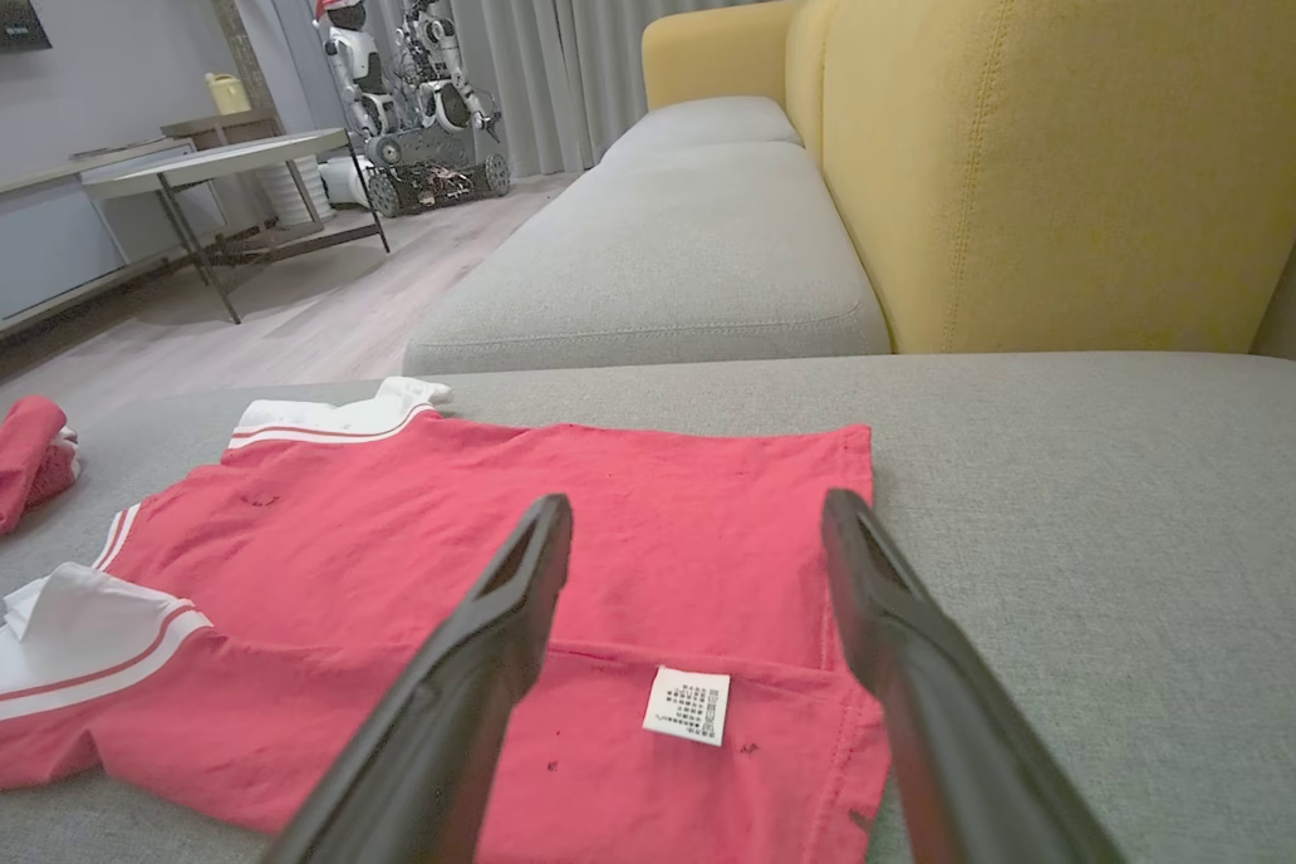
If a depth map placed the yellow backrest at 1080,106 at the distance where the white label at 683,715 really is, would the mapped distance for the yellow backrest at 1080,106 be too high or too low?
too low

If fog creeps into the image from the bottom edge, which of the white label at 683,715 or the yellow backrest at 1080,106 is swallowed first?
the white label

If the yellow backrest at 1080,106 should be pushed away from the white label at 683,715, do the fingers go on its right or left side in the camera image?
left

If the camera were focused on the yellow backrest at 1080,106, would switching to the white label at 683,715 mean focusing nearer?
yes

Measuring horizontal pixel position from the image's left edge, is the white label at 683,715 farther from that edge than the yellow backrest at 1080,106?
no

